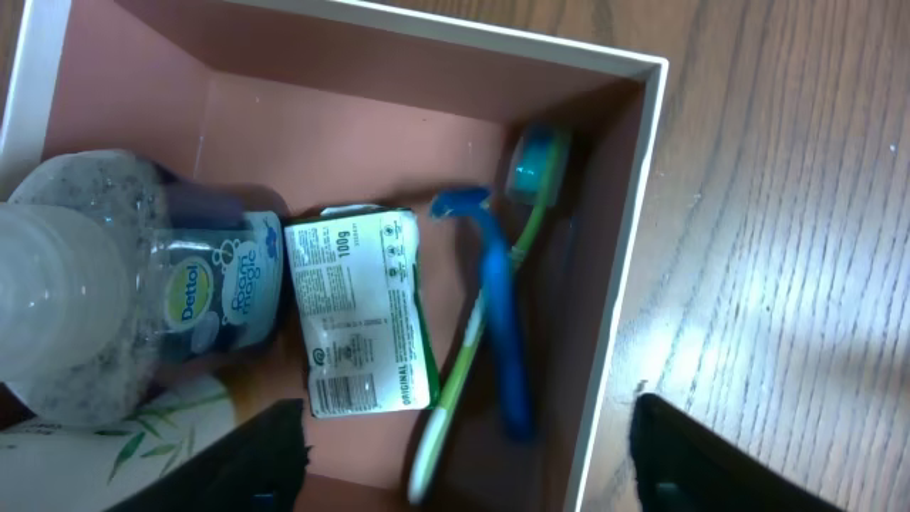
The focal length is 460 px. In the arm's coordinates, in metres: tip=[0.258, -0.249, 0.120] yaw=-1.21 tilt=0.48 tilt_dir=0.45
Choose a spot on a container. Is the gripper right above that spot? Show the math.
Container: at (343, 101)
Spot straight below the gripper: (469, 334)
Error right in the picture ≈ -0.062 m
Error up in the picture ≈ 0.112 m
Picture right, in the arm's axes = (cos(yaw), sin(yaw)) = (cos(-1.21), sin(-1.21)) = (0.353, -0.936)
Picture up, in the arm's axes = (-sin(yaw), cos(yaw)) = (0.936, 0.353)
Move = error right × picture right + error up × picture up = -0.062 × (0.353, -0.936) + 0.112 × (0.936, 0.353) = (0.083, 0.098) m
New position = tip + move = (0.258, -0.249) + (0.083, 0.098) = (0.341, -0.151) m
Distance to move = √(0.083² + 0.098²) = 0.128 m
Lined up (within 0.02 m)? 0.128 ≥ 0.02, so no
